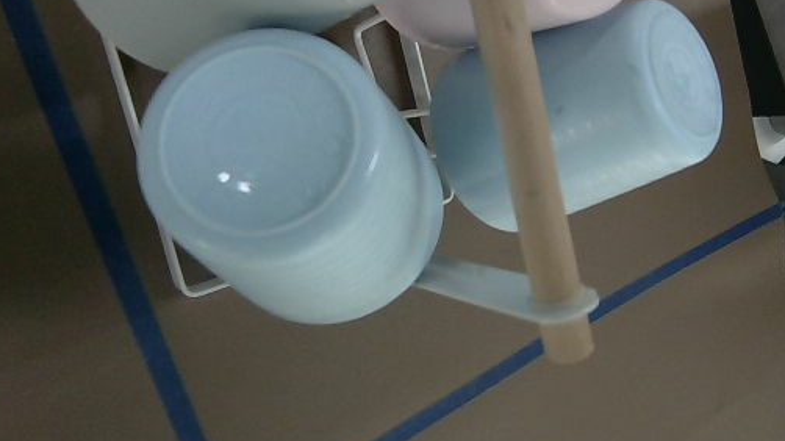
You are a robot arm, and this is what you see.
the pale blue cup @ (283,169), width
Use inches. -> approximately 2.2 in
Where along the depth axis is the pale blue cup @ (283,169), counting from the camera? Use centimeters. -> approximately 16.2 cm
